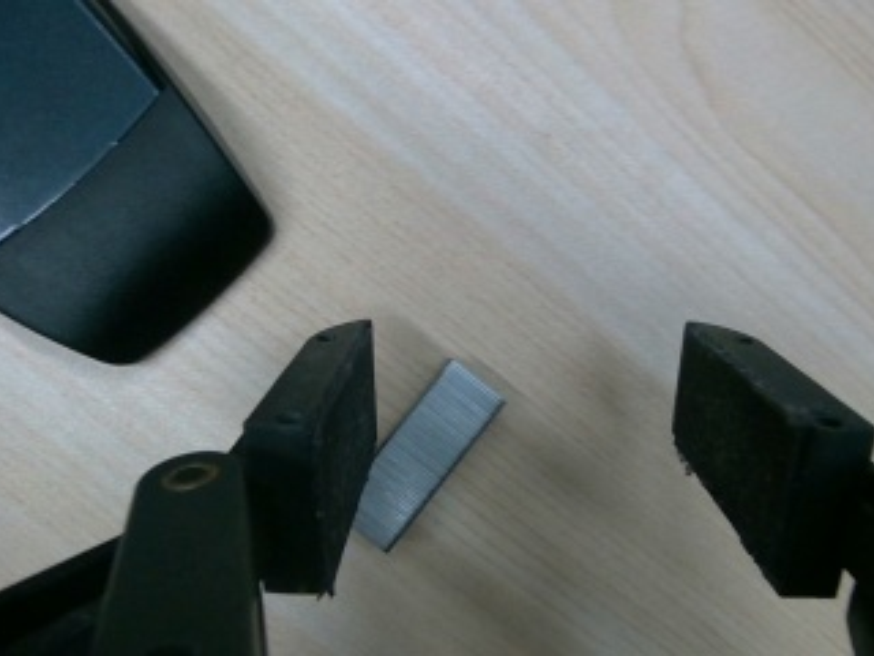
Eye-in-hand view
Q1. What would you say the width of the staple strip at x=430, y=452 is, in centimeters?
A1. Just about 1.3 cm.

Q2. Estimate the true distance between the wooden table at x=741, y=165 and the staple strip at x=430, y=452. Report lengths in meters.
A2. It's about 0.086 m.

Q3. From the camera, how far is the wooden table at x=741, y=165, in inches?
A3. Close to 4.8 in.

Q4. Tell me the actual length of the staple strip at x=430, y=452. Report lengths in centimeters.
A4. I'd say 3.7 cm.

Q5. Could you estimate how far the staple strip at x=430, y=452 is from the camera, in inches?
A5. 4.4 in or so.

